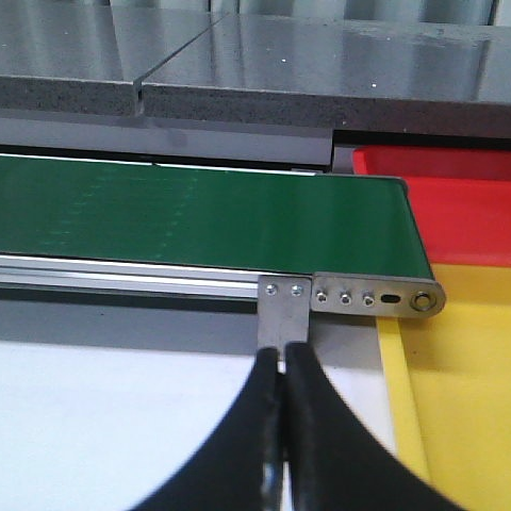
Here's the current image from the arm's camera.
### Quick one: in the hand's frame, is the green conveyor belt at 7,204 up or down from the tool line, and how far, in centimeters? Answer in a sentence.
The up/down offset of the green conveyor belt at 7,204 from the tool axis, in the end effector's frame, is 3.8 cm down.

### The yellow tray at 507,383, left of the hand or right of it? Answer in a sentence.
Horizontally, the yellow tray at 507,383 is offset from the gripper to the right.

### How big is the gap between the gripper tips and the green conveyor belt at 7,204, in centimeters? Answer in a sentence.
The distance from the fingertips to the green conveyor belt at 7,204 is 34.2 cm.

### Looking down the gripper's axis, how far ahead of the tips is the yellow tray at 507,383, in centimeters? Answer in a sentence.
To be level with the yellow tray at 507,383, the gripper must still advance 18.8 cm.

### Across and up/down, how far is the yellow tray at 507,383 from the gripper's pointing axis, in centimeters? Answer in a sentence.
To center the yellow tray at 507,383 on the tool axis, the gripper moves 14.1 cm right and 13.2 cm down.

